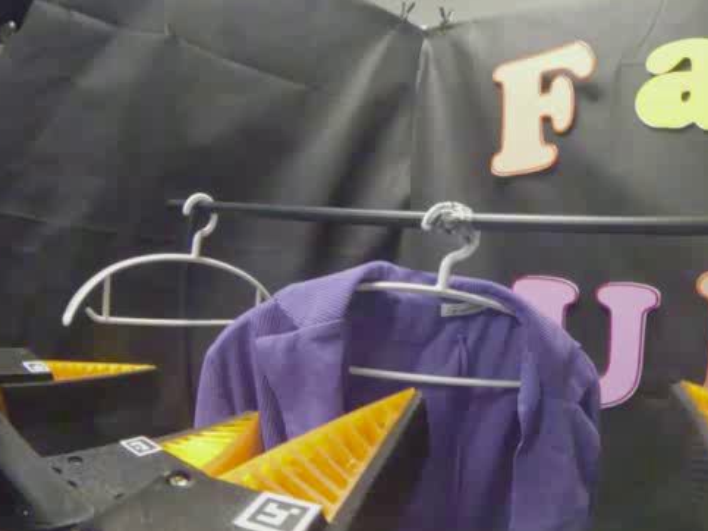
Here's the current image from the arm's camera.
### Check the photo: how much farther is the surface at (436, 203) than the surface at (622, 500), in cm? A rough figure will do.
It's 39 cm deeper.

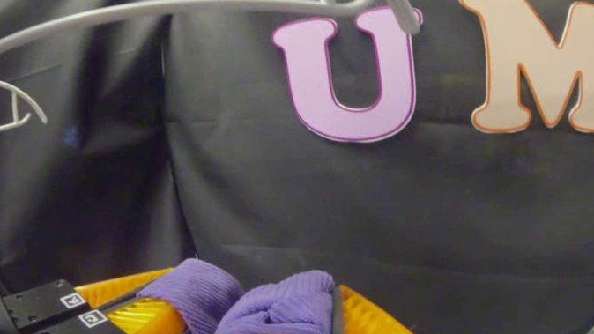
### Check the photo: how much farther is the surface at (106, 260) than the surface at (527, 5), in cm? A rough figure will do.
It's 25 cm deeper.

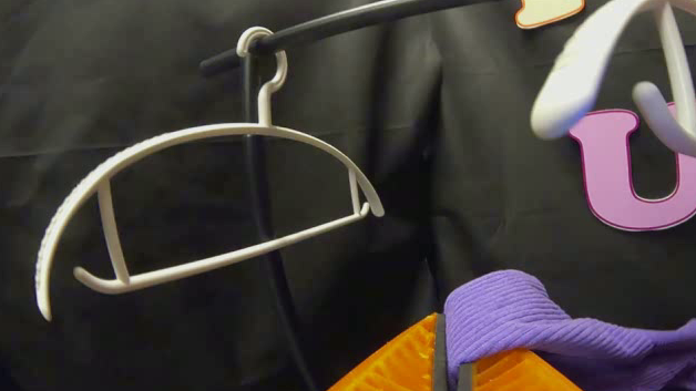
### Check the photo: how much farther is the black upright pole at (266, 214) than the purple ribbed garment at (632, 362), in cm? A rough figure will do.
It's 17 cm deeper.

